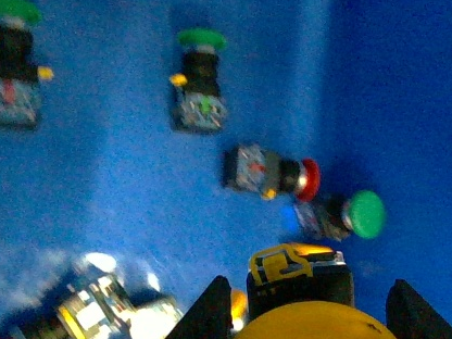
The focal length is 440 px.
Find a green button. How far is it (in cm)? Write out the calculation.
Pixel: (366, 212)
Endpoints: (359, 191), (375, 237)
Apparent size = √((375 − 359)² + (237 − 191)²) = 49 px
True size ≈ 4.0 cm
Depth = focal length × true size / apparent size = 440 × 4.0 / 49 = 35.9 cm
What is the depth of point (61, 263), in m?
0.269
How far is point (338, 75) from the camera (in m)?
0.426
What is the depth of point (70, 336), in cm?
24.9
